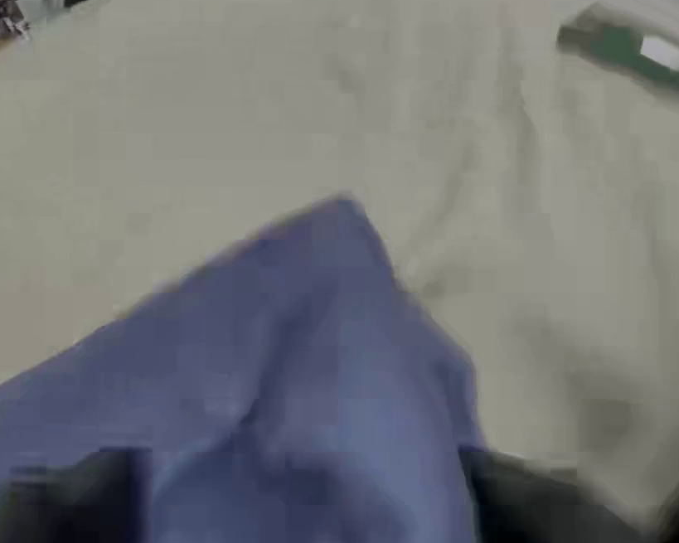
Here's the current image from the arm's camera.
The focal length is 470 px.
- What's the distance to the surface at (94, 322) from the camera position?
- roughly 21 cm
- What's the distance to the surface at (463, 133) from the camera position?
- roughly 27 cm
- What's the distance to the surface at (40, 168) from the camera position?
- roughly 32 cm
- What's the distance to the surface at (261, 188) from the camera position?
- roughly 26 cm
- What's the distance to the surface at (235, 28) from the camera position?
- roughly 43 cm
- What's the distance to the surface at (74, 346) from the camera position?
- roughly 20 cm
